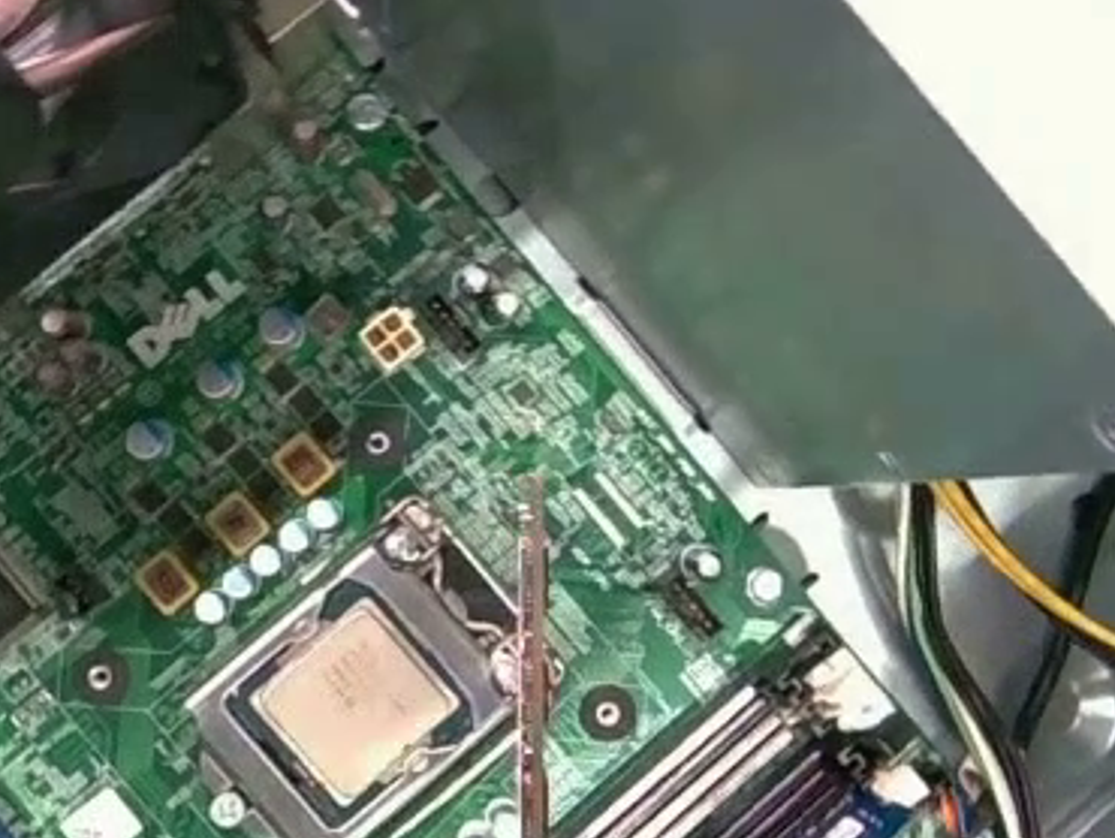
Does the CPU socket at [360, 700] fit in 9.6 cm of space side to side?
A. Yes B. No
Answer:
A
